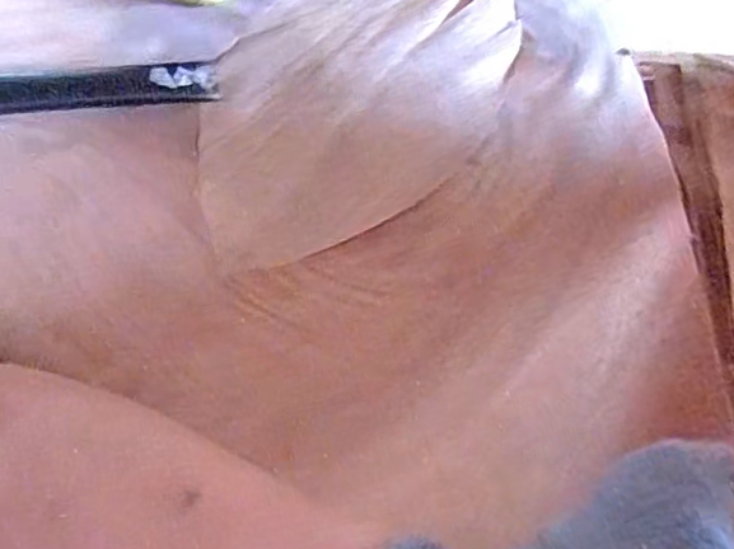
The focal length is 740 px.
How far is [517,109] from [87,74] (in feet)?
0.657

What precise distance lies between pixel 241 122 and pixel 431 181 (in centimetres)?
9.0

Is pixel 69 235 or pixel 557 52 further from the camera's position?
pixel 557 52

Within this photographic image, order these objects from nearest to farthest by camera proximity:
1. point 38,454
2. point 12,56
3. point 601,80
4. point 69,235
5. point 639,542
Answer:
1. point 639,542
2. point 38,454
3. point 69,235
4. point 12,56
5. point 601,80

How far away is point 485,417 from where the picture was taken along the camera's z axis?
28.5 cm

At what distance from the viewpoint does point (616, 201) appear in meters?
0.334

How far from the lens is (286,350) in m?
0.290

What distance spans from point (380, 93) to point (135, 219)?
5.15 inches

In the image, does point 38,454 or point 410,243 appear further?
point 410,243

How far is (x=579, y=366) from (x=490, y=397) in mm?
36

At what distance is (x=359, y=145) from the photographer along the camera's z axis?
0.333m

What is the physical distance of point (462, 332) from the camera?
0.991ft

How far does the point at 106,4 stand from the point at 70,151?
10.1 centimetres

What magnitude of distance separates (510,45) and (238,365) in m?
0.215

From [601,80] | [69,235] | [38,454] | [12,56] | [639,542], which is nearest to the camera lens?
[639,542]

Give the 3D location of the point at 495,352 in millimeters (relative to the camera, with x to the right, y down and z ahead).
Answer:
(48, 30, 299)

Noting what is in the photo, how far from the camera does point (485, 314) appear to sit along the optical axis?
30.6 centimetres

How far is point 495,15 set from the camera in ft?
1.277

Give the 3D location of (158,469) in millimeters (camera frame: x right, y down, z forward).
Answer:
(-64, 59, 218)

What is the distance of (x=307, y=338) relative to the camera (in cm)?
29.3

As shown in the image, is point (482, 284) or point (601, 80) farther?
point (601, 80)

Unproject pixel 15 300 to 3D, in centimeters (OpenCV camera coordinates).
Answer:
(-13.9, 1.0, 27.6)

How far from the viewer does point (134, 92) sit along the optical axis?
12.74 inches
